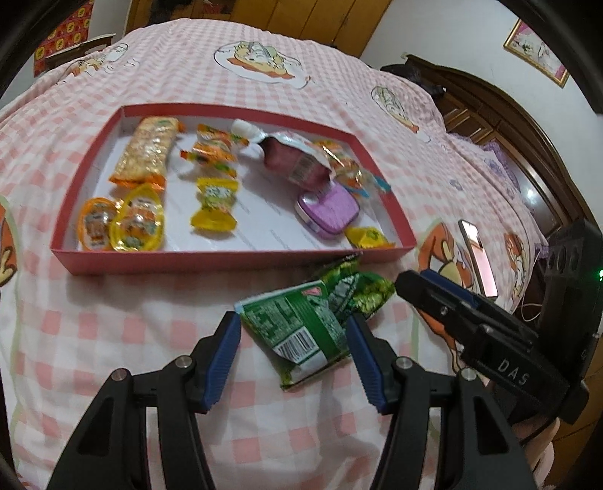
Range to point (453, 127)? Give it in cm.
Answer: Looks like 105.4 cm.
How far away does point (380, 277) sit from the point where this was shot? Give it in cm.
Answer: Around 16.2 cm.
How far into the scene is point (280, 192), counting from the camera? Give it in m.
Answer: Roughly 0.200 m.
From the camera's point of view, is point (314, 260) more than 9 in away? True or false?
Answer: False.
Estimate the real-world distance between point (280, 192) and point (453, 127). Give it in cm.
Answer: Roughly 158.3 cm in a straight line.
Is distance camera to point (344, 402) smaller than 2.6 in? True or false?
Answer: False.
